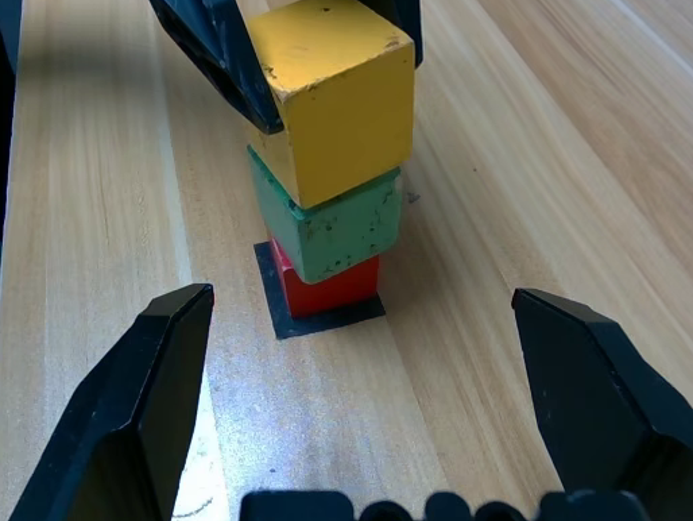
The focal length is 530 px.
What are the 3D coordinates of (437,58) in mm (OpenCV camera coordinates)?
(58, -130, 350)

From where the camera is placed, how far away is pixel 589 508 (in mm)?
61

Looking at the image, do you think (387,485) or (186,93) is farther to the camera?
(186,93)

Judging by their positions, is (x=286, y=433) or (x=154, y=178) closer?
(x=286, y=433)

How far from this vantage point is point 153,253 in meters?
0.262

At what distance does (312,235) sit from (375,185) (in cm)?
2.7

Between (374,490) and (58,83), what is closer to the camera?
(374,490)

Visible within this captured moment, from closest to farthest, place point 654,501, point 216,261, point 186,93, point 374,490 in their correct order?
point 654,501, point 374,490, point 216,261, point 186,93

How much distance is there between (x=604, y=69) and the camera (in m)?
0.337

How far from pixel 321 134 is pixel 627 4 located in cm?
33.3

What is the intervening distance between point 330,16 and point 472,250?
135mm

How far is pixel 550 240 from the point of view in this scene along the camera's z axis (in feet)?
0.850

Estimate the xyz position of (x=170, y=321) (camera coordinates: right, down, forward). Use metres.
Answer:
(-0.034, 0.012, 0.099)

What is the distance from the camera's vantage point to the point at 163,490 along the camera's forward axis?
3.47 inches

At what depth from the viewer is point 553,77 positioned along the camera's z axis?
1.096ft

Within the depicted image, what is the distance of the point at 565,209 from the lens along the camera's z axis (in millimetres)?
271

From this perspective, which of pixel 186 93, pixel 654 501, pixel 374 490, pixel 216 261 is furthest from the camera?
pixel 186 93

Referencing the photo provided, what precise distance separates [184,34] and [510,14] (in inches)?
11.86

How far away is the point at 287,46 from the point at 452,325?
13.7cm

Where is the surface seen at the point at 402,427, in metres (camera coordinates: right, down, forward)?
(0.022, 0.066, 0.209)

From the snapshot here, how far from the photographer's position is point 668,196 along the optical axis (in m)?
0.272

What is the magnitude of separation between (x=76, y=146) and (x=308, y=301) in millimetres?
182

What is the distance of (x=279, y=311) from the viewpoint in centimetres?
24.2
